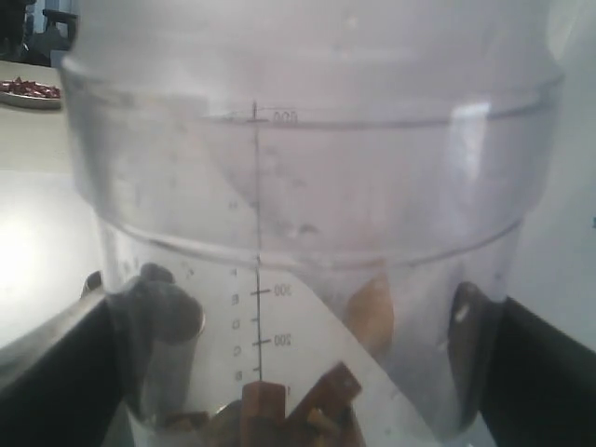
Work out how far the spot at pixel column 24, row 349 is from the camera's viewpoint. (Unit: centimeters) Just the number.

8.2

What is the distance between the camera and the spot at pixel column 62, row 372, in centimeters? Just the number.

8.1

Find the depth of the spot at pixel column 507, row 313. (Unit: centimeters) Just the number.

10.3

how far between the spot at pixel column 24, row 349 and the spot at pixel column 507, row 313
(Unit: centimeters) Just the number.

9.7

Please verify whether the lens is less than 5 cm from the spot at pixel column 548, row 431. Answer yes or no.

no

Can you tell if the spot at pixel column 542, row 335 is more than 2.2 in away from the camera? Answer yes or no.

yes

